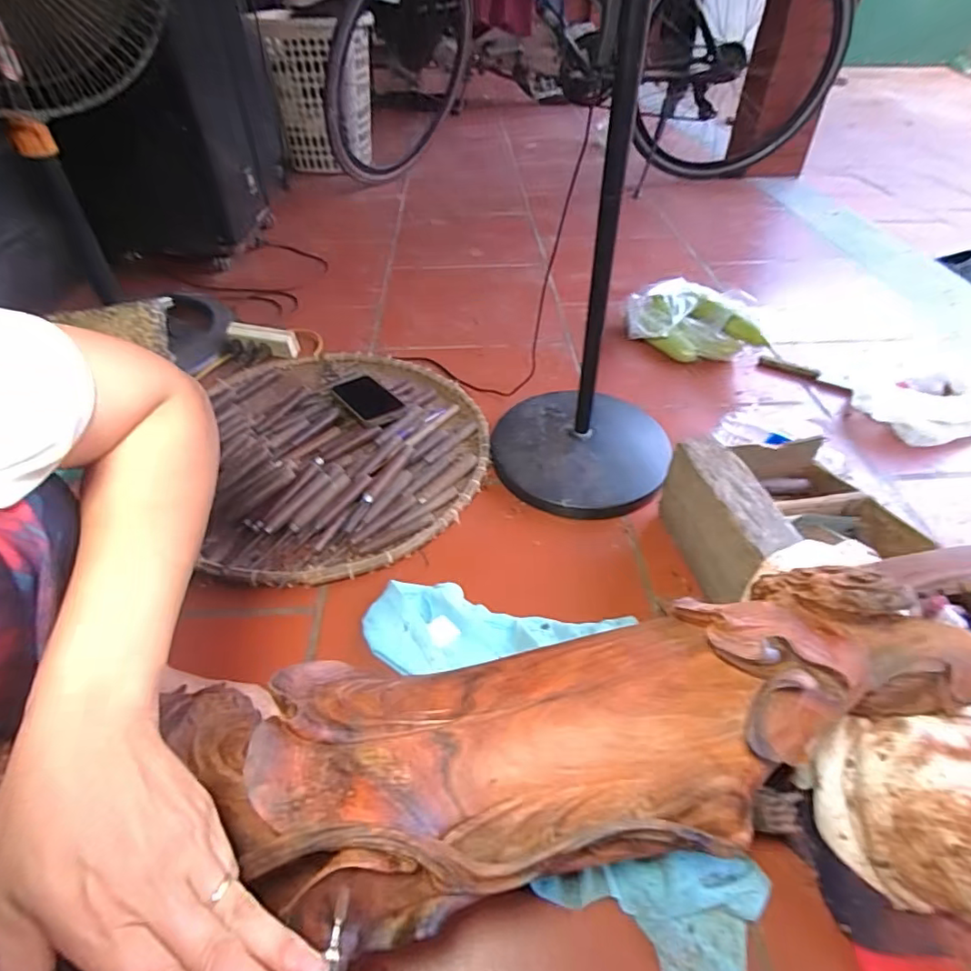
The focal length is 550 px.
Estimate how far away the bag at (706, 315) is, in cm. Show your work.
Edge pixels: (626, 301), (769, 349)
True span across the view ≈ 29.4 cm
Apparent span = √((769 - 626)² + (349 - 301)²) = 151 px
Depth = focal length · true span / apparent span = 550 · 29.4 / 151 = 107.1 cm
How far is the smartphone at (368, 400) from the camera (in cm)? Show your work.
Edge pixels: (344, 381), (391, 419)
True span across the view ≈ 10.3 cm
Apparent span = √((391 - 344)² + (419 - 381)²) = 60 px
Depth = focal length · true span / apparent span = 550 · 10.3 / 60 = 94.4 cm
